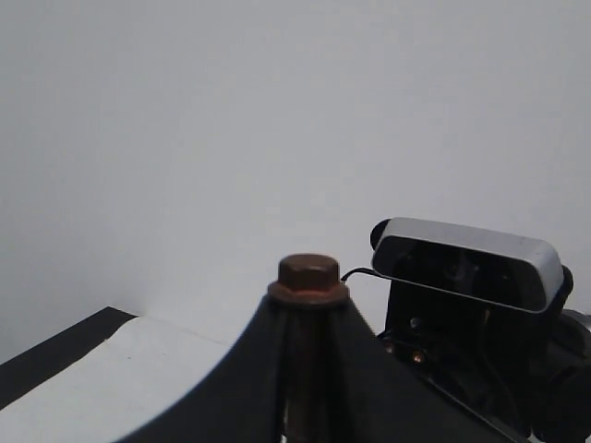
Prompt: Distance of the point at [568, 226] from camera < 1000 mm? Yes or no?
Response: yes

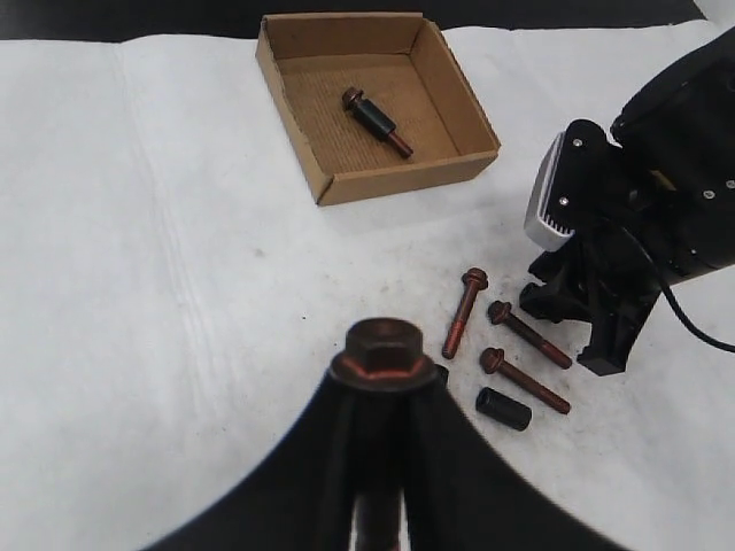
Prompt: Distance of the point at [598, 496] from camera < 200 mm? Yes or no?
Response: no

